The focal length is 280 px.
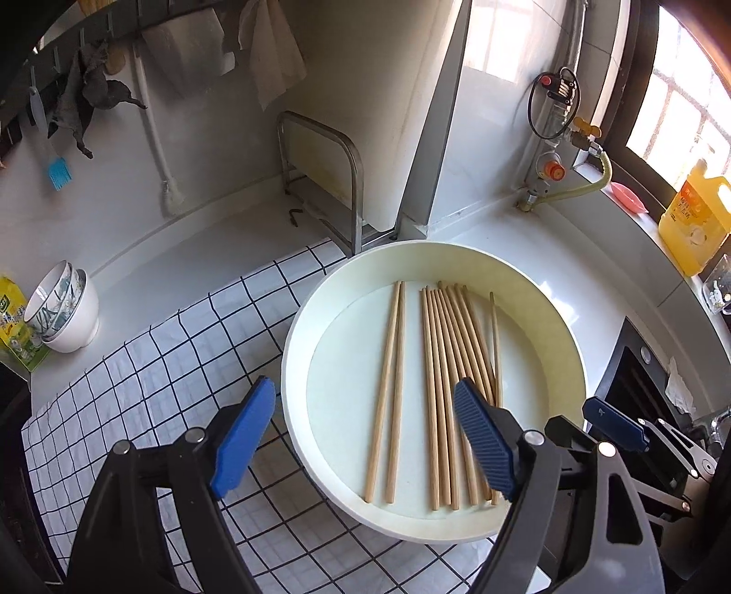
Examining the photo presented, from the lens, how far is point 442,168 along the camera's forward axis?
0.990 feet

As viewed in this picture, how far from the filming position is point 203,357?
29.1cm

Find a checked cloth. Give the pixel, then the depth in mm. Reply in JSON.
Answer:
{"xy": [160, 366], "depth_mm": 275}

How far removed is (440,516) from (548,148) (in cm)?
56.4

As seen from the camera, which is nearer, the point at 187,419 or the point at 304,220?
the point at 187,419

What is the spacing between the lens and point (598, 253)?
16.03 inches

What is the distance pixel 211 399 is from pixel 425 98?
37.5 cm

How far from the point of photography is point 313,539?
0.635 feet

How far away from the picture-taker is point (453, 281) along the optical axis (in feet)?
1.089

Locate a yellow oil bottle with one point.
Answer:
(695,215)

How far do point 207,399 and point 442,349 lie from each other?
26.3 centimetres

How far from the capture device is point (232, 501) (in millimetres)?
206

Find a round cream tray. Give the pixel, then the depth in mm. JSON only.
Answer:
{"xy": [539, 297], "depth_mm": 272}

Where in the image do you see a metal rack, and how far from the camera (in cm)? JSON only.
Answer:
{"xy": [329, 183], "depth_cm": 34.5}

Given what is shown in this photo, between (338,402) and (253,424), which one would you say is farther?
(338,402)

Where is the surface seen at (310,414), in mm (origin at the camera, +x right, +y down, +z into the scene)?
(-50, 100, 243)

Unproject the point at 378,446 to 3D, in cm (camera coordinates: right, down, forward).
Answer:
(1.2, 12.4, 22.7)

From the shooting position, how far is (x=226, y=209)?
424 millimetres

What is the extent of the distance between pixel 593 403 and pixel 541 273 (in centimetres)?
32.1

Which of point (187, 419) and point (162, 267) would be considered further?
point (162, 267)

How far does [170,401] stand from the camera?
25.5cm
